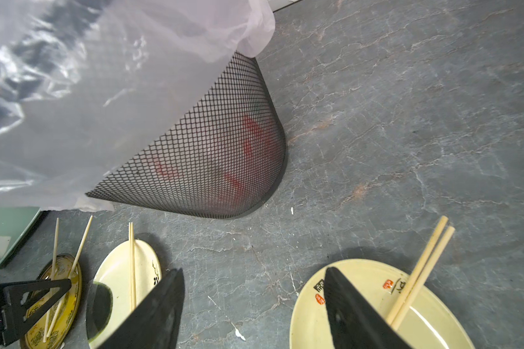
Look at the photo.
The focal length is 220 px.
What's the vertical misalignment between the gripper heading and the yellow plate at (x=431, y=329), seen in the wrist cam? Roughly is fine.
Down 12 centimetres
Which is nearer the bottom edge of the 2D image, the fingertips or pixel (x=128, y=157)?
The fingertips
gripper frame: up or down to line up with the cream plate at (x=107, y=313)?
Down
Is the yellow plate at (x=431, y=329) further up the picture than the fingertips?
No
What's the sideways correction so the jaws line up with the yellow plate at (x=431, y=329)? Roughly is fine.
Right 16 centimetres
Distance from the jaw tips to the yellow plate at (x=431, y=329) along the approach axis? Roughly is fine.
4 centimetres
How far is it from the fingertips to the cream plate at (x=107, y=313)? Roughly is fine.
38 centimetres
